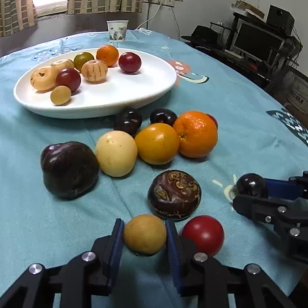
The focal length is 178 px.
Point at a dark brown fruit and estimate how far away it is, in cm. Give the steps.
Location: (174, 195)
Opposite edges: (148, 190), (200, 199)
Apparent size = √((200 - 148)² + (199 - 190)²) = 53 px
Actual size ≈ 4.0 cm
Depth = focal length · actual size / apparent size = 178 · 4.0 / 53 = 13.4 cm
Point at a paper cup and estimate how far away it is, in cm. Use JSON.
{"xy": [117, 30], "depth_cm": 42.4}
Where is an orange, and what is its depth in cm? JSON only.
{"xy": [197, 134], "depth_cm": 15.0}
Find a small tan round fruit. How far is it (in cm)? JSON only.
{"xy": [144, 234], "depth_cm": 10.3}
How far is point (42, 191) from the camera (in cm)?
13.5
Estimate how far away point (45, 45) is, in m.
0.449
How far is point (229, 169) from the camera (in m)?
0.175
